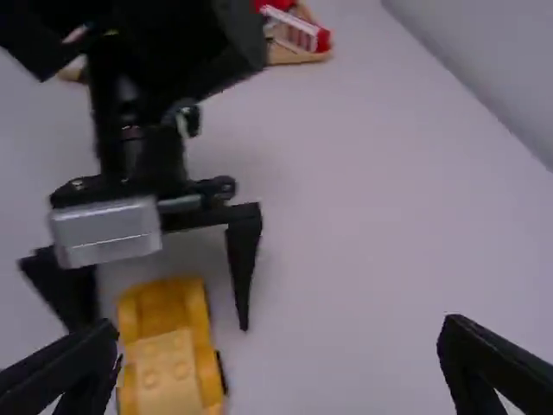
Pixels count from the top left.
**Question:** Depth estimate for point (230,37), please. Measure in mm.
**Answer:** approximately 173 millimeters

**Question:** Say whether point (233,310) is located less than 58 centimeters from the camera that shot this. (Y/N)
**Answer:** Y

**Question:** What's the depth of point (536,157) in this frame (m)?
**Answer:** approximately 0.400 meters

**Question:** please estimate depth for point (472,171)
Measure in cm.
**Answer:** approximately 37.2 centimeters

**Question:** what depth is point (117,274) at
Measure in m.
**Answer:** approximately 0.263 meters

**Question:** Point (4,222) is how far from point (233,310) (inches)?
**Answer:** approximately 8.3 inches

